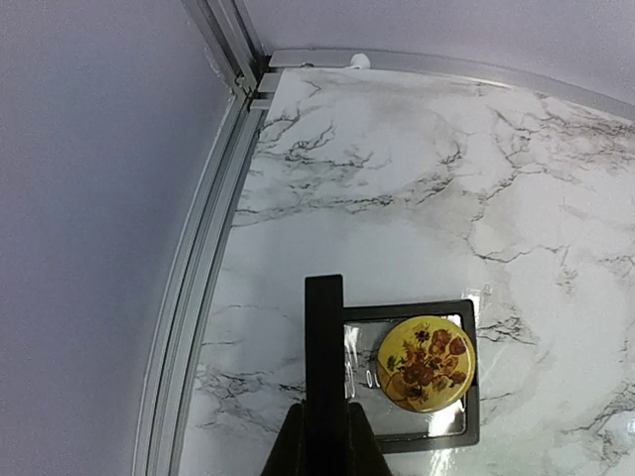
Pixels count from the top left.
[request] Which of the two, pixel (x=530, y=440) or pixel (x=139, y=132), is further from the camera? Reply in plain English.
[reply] It would be pixel (x=139, y=132).
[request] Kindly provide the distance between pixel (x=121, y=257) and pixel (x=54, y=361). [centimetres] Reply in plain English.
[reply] Roughly 7.7 centimeters in a straight line.
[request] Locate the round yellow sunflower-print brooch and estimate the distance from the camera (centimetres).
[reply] (x=427, y=364), 13.0 centimeters
